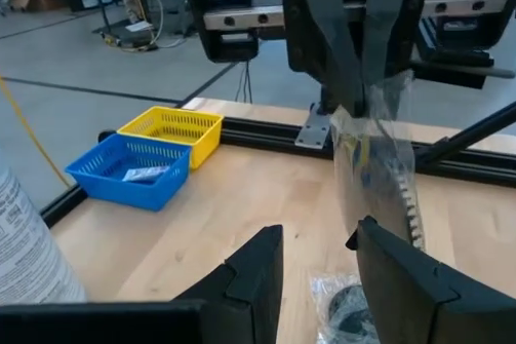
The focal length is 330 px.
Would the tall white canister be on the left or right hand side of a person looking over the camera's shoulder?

left

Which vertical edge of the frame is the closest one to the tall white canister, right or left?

left

